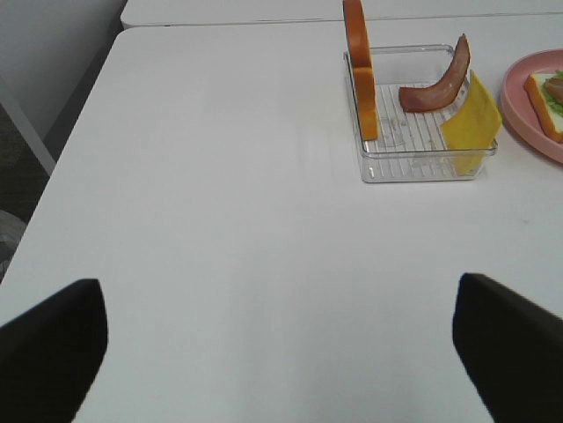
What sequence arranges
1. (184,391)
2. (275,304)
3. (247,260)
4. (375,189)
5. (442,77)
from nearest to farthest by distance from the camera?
(184,391) < (275,304) < (247,260) < (375,189) < (442,77)

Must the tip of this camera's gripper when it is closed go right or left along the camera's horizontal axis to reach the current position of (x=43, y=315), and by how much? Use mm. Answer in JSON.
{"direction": "left", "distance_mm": 51}

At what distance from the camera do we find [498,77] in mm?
581

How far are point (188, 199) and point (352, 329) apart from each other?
215 millimetres

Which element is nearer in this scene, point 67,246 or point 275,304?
point 275,304

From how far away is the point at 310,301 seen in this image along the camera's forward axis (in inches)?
15.02

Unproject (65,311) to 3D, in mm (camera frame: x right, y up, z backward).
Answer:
(-48, -27, -99)

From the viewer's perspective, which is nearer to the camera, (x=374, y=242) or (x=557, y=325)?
(x=557, y=325)

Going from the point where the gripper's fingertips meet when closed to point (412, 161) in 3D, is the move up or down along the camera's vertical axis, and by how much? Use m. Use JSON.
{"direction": "up", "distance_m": 0.063}

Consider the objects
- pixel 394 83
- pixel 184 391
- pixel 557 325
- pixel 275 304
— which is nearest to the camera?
pixel 557 325

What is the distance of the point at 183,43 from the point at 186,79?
0.094 meters

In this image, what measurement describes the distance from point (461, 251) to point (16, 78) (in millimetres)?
568

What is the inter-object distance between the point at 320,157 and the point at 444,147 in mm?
142

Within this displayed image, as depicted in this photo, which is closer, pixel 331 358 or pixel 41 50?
pixel 331 358

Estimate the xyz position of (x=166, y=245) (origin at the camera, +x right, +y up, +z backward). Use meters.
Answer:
(-0.111, -0.052, -0.427)

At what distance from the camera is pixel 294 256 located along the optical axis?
41.3 cm

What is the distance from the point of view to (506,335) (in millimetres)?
98

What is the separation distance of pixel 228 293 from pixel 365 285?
0.123 m

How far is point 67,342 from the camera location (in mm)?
100

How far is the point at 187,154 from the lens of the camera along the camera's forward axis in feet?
1.672

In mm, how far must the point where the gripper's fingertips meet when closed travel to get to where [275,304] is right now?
269

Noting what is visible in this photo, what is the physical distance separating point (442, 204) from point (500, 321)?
368 millimetres

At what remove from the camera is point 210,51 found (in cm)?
64.8

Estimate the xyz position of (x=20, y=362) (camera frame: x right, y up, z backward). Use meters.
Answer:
(-0.049, -0.032, -0.083)

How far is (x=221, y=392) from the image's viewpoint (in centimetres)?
33.6

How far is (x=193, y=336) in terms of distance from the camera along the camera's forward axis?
366 millimetres

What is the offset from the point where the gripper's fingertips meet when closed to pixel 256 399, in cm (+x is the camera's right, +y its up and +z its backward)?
(-1.8, -12.5, -21.0)
